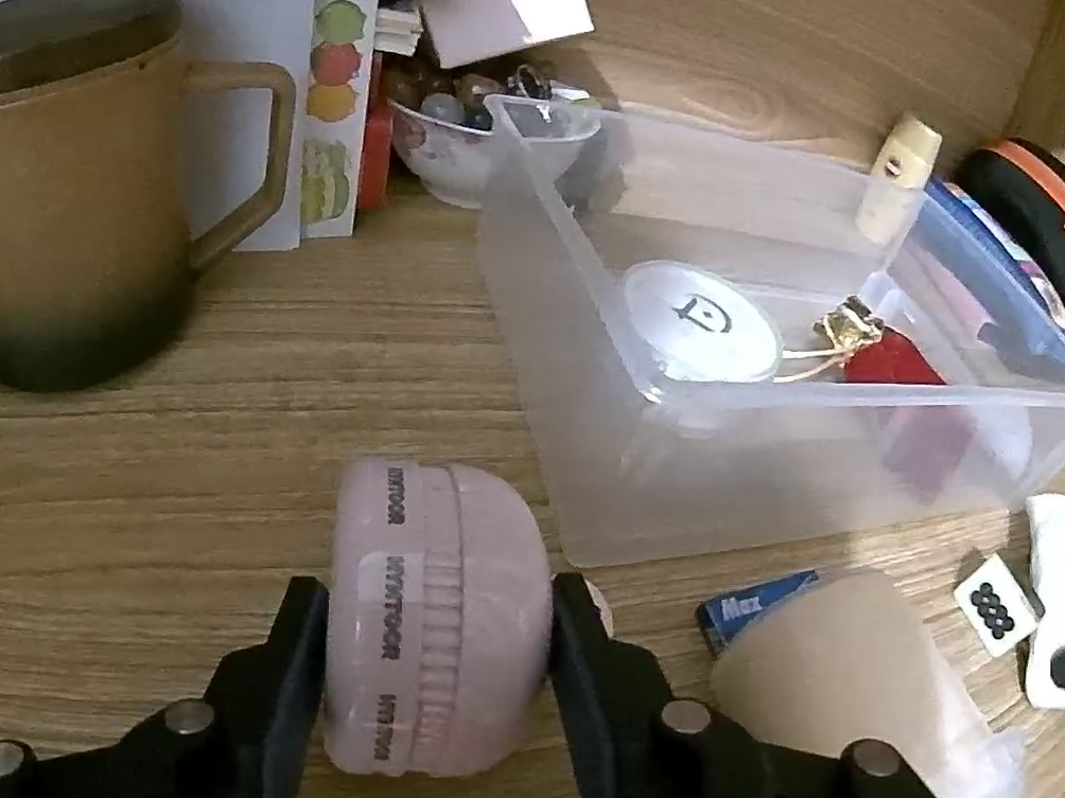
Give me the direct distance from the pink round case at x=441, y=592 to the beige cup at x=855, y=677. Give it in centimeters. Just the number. 8.9
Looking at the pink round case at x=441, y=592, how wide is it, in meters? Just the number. 0.033
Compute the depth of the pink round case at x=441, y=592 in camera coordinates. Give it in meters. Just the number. 0.091
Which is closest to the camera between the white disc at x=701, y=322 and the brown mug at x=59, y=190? brown mug
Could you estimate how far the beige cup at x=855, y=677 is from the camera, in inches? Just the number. 4.1
